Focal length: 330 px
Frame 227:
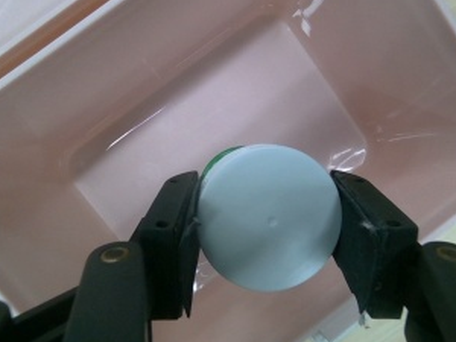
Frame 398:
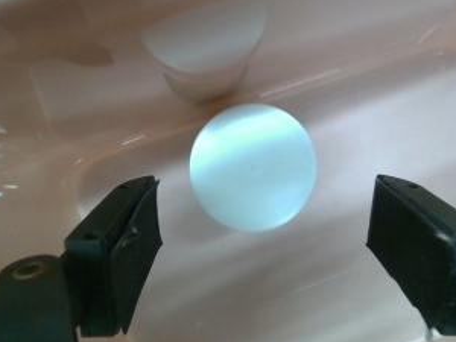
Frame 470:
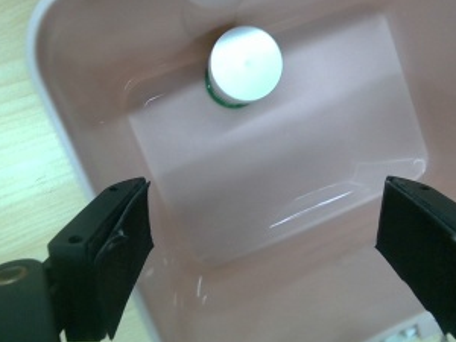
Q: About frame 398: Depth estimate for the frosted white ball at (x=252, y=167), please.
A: ~4.1 inches
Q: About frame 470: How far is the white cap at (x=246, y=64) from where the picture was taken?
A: ~7.1 inches
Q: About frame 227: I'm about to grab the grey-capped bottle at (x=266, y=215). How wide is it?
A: ~1.6 inches
